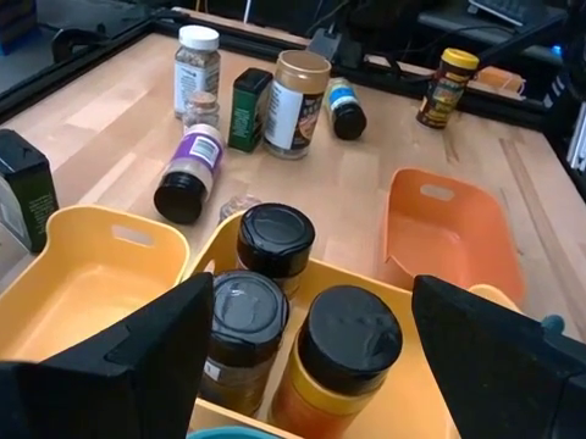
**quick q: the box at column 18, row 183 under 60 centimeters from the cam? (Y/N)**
Y

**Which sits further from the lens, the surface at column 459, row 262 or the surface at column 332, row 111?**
The surface at column 332, row 111

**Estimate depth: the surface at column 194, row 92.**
44.3 centimeters

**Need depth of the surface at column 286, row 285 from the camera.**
23.1 centimeters

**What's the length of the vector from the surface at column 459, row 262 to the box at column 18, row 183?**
38.3 centimeters

